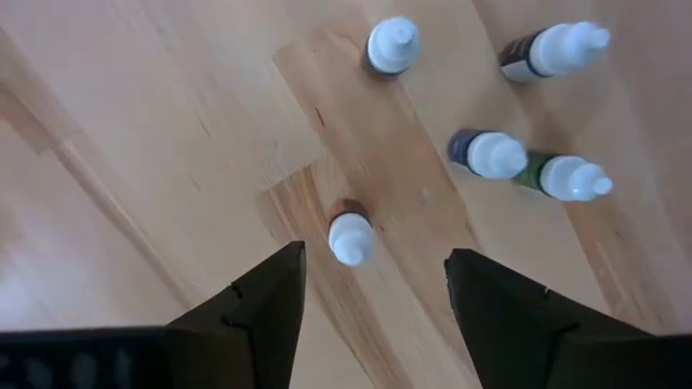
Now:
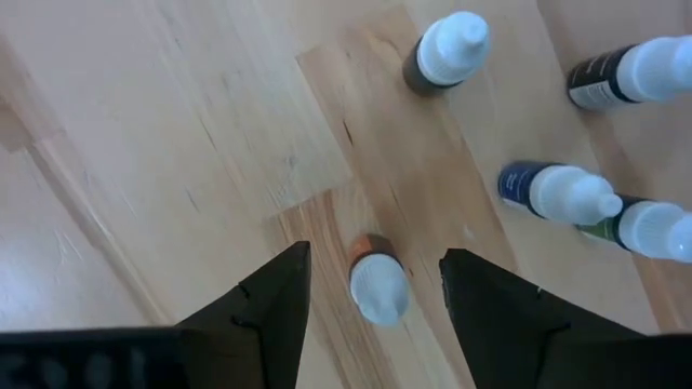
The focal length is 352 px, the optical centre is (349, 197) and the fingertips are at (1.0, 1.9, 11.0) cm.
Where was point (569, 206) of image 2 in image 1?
[492, 165]
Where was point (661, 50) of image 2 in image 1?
[557, 36]
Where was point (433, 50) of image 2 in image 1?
[376, 48]
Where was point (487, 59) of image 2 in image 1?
[422, 51]
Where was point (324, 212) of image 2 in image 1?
[306, 183]
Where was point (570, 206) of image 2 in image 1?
[493, 165]
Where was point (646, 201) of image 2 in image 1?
[560, 156]
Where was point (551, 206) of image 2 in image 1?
[482, 166]
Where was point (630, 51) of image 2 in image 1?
[539, 36]
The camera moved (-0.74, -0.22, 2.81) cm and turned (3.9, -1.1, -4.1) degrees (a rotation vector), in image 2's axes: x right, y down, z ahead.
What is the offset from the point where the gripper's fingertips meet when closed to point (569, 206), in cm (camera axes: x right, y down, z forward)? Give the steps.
Same point in image 1: (492, 165)
Lens distortion: small
Without the rotation = (492, 165) rotated by (-3.9, 1.1, 4.1) degrees = (501, 199)
Parallax in x = 501 − 569 = -68 px
Pixels from centre = 501 − 349 = 152 px
Depth = (focal length × move right − pixels from centre × move ahead) ÷ parallax = (352 × (-0.74) − 152 × 2.81) ÷ (-68) = (-260.48 − 427.12) ÷ (-68) = -687.6 ÷ (-68) = 10.1 cm
Right of the camera = (x − centre x) × depth ÷ focal length = (569 − 349) × 10.1 ÷ 352 = 6.3 cm
Down from the camera = (y − centre y) × depth ÷ focal length = (206 − 197) × 10.1 ÷ 352 = 0.3 cm
Offset = (right, down, depth) − fingertips = (6.3, 0.3, 10.1) − (1.0, 1.9, 11.0) = (5.3, -1.6, -0.9) cm
Would the fingertips close on that exact spot? no
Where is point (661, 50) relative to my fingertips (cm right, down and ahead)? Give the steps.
Same point in image 1: (557, 36)
Lens distortion: small
Without the rotation = (557, 36) rotated by (-3.9, 1.1, 4.1) degrees = (570, 78)
Parallax in x = 570 − 661 = -91 px
Pixels from centre = 570 − 349 = 221 px
Depth = (focal length × move right − pixels from centre × move ahead) ÷ parallax = (352 × (-0.74) − 221 × 2.81) ÷ (-91) = (-260.48 − 621.01) ÷ (-91) = -881.49 ÷ (-91) = 9.7 cm
Right of the camera = (x − centre x) × depth ÷ focal length = (661 − 349) × 9.7 ÷ 352 = 8.6 cm
Down from the camera = (y − centre y) × depth ÷ focal length = (50 − 197) × 9.7 ÷ 352 = -4.1 cm
Offset = (right, down, depth) − fingertips = (8.6, -4.1, 9.7) − (1.0, 1.9, 11.0) = (7.6, -6.0, -1.3) cm
Would the fingertips close on that exact spot? no
